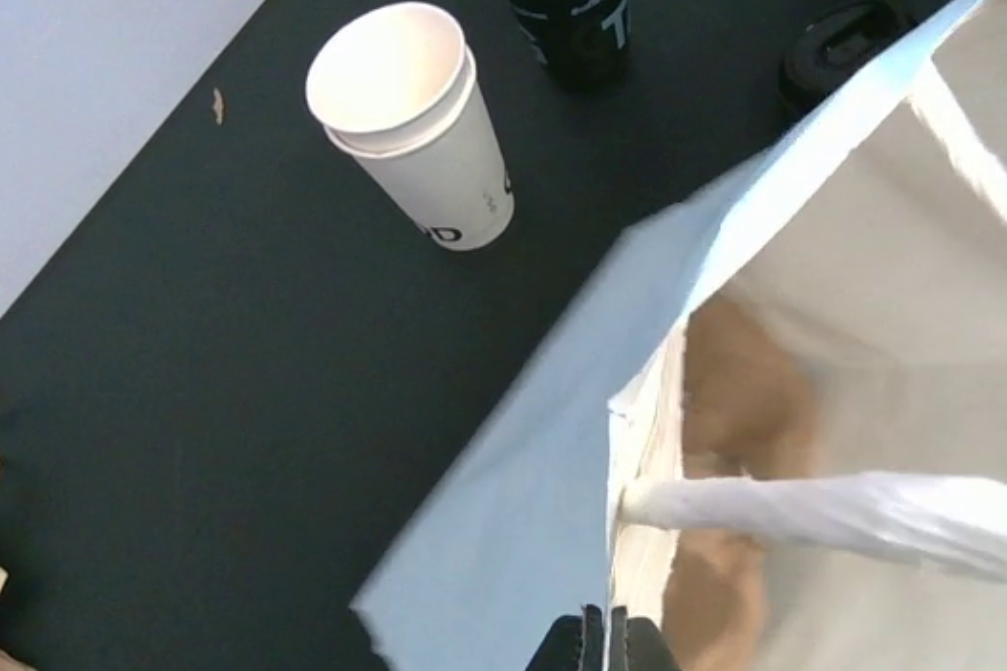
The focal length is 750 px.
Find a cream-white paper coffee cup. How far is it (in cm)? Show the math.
Location: (392, 85)
Opposite edges: (370, 13), (438, 244)
Size in pixels = sqrt((438 - 370)**2 + (244 - 13)**2) = 241 px
Real size ~ 13.3 cm
Distance from the camera = focal length * real size / size in pixels = 750 * 13.3 / 241 = 41.4 cm
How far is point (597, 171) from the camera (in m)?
0.486
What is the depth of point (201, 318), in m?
0.507
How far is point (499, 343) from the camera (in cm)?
45.1
